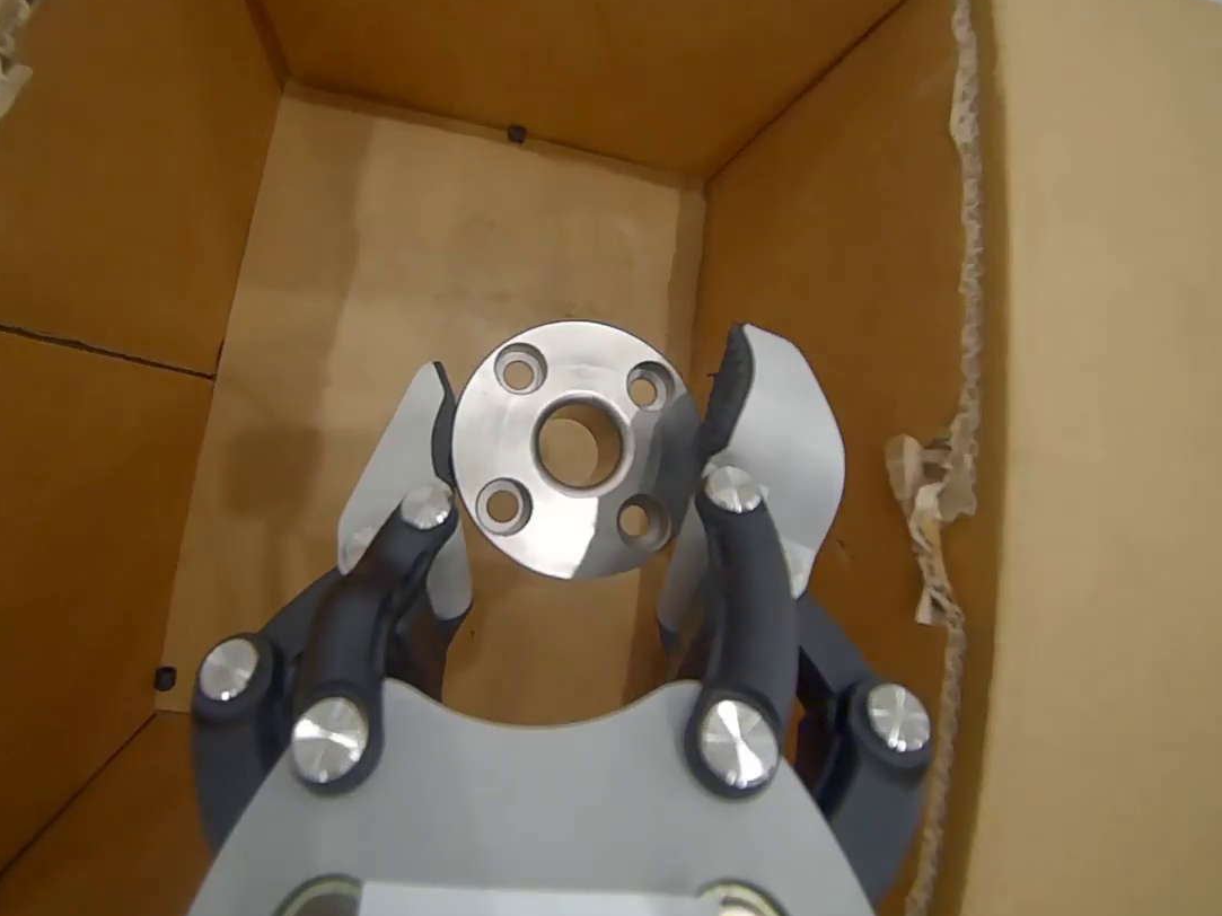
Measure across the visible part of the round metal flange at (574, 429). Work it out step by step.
Actual size ≈ 5.5 cm
Endpoints: (566, 578), (581, 321)
Size in pixels = √((581 − 566)² + (578 − 321)²) = 257 px
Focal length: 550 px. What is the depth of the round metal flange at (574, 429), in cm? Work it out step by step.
Distance from the camera = focal length × actual size ÷ size in pixels = 550 × 5.5 ÷ 257 = 11.8 cm
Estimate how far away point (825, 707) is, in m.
0.073
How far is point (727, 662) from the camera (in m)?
0.066
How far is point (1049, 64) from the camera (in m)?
0.128
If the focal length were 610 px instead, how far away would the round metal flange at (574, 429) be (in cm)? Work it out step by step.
Distance from the camera = focal length × actual size ÷ size in pixels = 610 × 5.5 ÷ 257 = 13.1 cm
